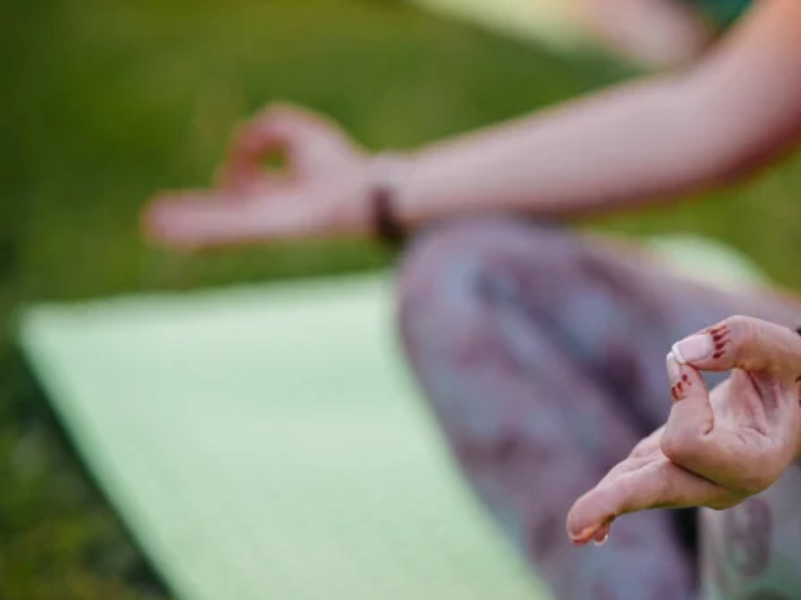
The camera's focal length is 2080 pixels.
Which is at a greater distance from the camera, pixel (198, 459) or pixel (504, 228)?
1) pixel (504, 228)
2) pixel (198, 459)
2)

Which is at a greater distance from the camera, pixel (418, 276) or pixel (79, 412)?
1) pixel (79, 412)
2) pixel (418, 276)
1)

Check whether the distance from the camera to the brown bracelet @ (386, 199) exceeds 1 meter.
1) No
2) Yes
2)

